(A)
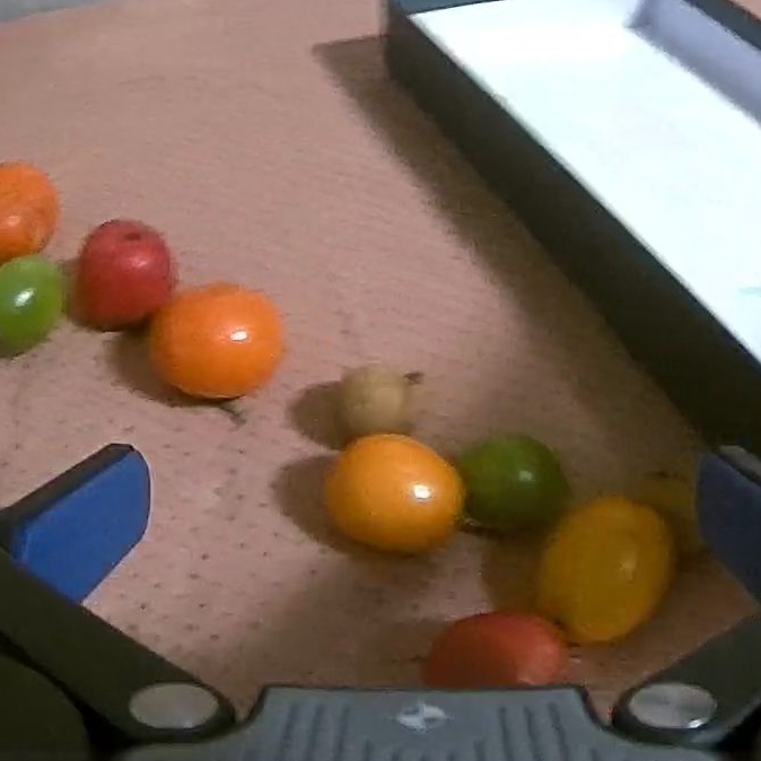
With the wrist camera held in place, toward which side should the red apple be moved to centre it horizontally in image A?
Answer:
Right.
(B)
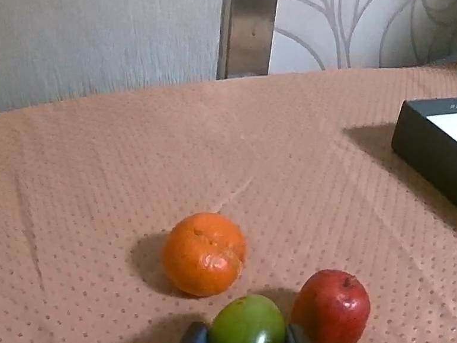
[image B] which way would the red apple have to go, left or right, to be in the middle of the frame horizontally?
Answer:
Left.
